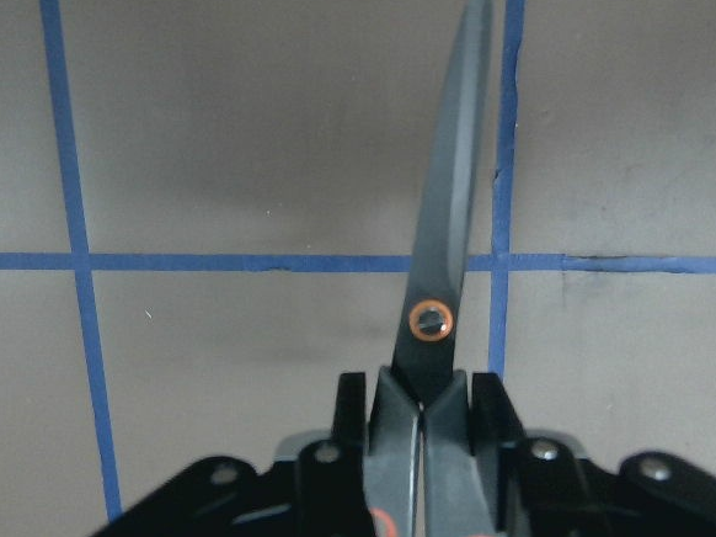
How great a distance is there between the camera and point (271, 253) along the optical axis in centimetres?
32.9

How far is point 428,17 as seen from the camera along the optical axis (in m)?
0.295

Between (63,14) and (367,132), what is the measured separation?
0.166 metres

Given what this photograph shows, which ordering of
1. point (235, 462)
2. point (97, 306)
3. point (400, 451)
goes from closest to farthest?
1. point (235, 462)
2. point (400, 451)
3. point (97, 306)

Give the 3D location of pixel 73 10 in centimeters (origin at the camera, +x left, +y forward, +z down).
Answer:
(14.6, 29.9, -13.2)

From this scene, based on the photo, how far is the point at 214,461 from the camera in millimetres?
111

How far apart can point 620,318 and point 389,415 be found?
245 mm

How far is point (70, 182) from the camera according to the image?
32.2 centimetres

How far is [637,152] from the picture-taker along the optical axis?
1.017ft

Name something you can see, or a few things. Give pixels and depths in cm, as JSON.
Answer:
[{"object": "scissors", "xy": [450, 218], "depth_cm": 13.8}]

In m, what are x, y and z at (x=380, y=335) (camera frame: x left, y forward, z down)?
(-0.014, 0.340, 0.040)

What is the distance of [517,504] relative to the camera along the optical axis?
0.100 meters

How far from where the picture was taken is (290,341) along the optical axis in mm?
342

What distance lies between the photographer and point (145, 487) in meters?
0.370

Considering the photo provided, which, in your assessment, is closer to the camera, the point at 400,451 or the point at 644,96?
the point at 400,451

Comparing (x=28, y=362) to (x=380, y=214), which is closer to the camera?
(x=380, y=214)

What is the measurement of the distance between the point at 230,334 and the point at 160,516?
0.823ft

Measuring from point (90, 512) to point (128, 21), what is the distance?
0.299 metres
